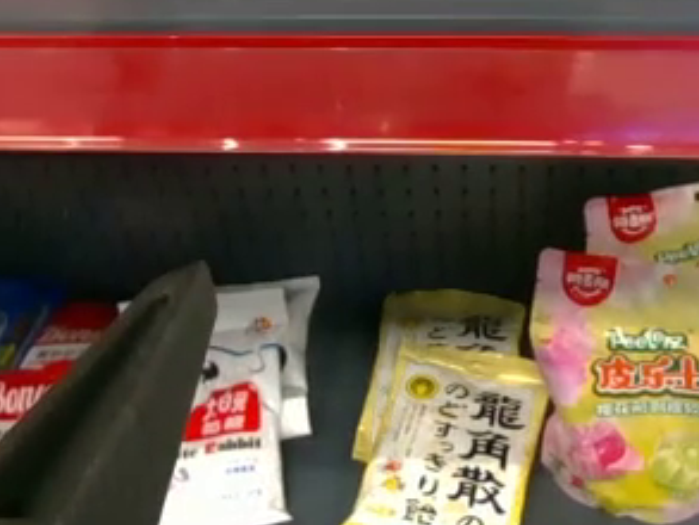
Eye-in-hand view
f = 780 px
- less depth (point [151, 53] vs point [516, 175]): point [151, 53]
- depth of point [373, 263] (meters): 0.758
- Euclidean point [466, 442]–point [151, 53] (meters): 0.418
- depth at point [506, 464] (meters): 0.593
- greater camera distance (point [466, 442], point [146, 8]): point [466, 442]
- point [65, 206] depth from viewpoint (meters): 0.765
